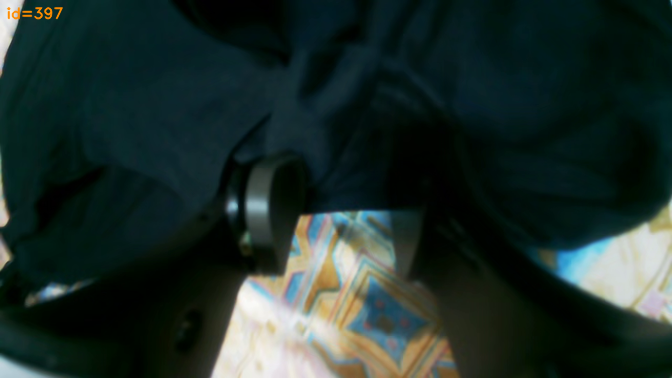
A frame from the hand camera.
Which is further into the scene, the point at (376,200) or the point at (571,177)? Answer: the point at (376,200)
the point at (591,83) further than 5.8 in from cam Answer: no
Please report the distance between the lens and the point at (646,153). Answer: around 2.8 in
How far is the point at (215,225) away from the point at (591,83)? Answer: around 4.2 in
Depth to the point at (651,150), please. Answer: around 2.8 in
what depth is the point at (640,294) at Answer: around 3.3 in
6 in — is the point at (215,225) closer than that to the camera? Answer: yes
